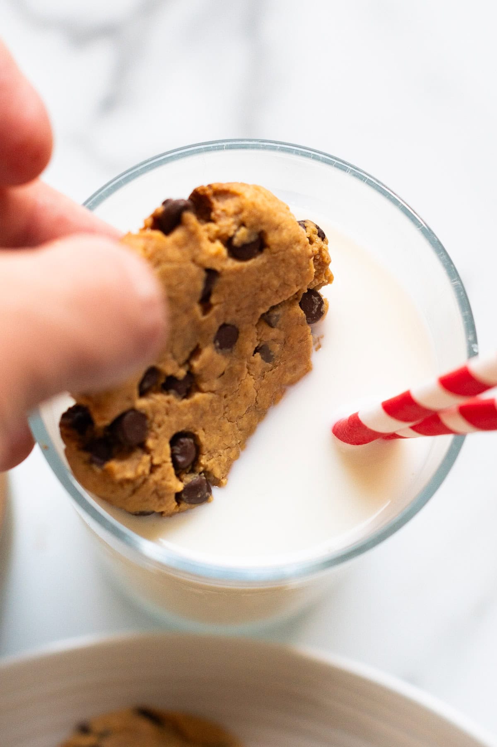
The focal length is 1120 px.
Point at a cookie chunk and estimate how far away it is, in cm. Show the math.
Position in the image: (204, 349)
Edge pixels: (126, 508), (280, 201)
Apparent size = √((280 - 126)² + (508 - 201)²) = 343 px
Actual size ≈ 5.9 cm
Depth = focal length · actual size / apparent size = 1120 · 5.9 / 343 = 19.3 cm
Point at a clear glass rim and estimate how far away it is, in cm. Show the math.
Position in the image: (296, 566)
Edge pixels: (212, 578), (332, 157)
Apparent size = √((332 - 212)² + (578 - 157)²) = 438 px
Actual size ≈ 7.8 cm
Depth = focal length · actual size / apparent size = 1120 · 7.8 / 438 = 19.9 cm
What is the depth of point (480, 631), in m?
0.258
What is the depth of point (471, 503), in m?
0.262
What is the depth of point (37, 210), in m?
0.210
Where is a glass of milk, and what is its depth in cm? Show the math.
Position in the image: (293, 446)
Edge pixels: (229, 625), (360, 173)
Apparent size = √((360 - 229)² + (625 - 173)²) = 471 px
Actual size ≈ 9.2 cm
Depth = focal length · actual size / apparent size = 1120 · 9.2 / 471 = 21.9 cm
